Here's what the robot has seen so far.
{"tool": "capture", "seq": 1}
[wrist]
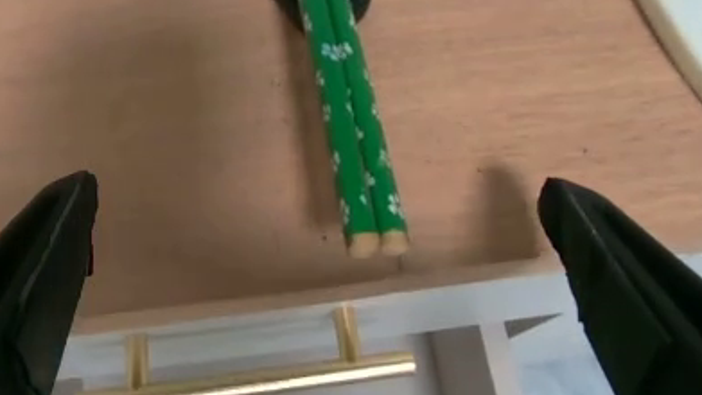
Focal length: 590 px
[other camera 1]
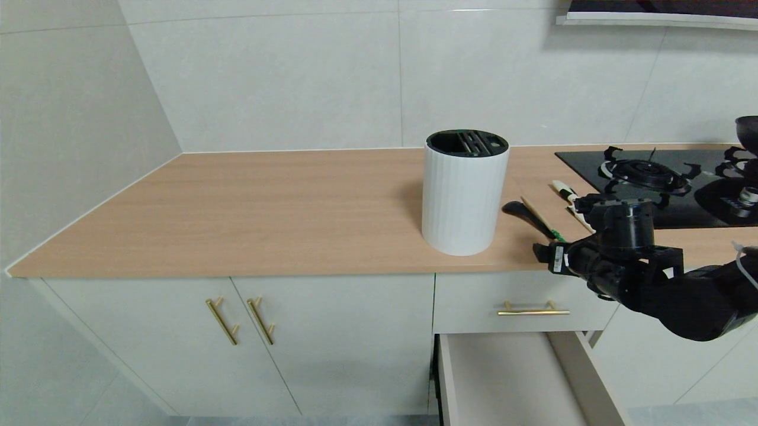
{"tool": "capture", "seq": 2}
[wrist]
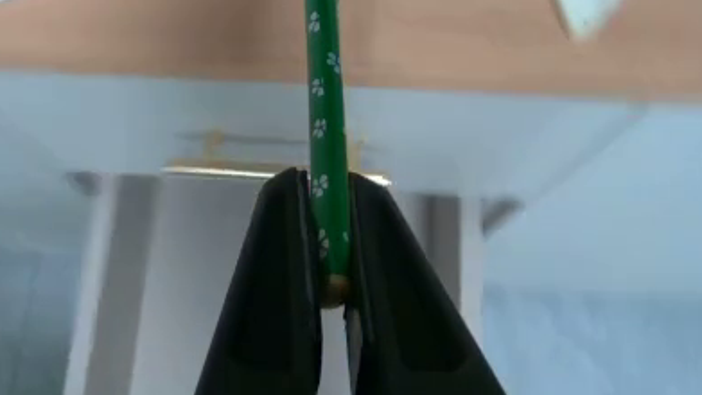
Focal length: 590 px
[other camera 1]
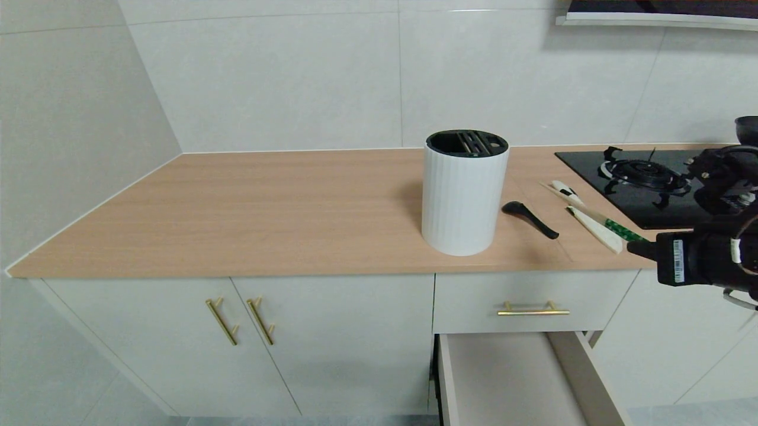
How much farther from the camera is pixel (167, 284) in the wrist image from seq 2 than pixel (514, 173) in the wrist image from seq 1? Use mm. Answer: 436 millimetres
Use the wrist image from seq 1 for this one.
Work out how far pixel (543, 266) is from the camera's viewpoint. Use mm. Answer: 158 millimetres
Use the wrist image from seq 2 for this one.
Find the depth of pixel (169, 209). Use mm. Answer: 629 millimetres
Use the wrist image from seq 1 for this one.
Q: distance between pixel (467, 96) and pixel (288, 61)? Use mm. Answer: 53 millimetres
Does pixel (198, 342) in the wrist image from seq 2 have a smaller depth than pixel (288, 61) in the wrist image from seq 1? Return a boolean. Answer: false
